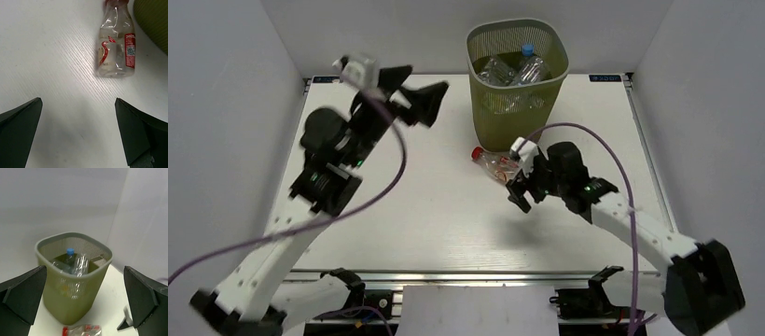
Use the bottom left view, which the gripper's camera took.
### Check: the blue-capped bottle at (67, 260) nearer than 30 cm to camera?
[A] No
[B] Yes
A

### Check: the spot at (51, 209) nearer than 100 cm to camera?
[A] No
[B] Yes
B

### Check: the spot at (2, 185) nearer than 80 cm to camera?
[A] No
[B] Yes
B

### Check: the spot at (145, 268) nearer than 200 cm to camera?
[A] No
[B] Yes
B

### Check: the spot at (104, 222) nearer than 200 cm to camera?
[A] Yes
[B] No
A

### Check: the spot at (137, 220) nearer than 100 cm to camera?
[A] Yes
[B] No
A

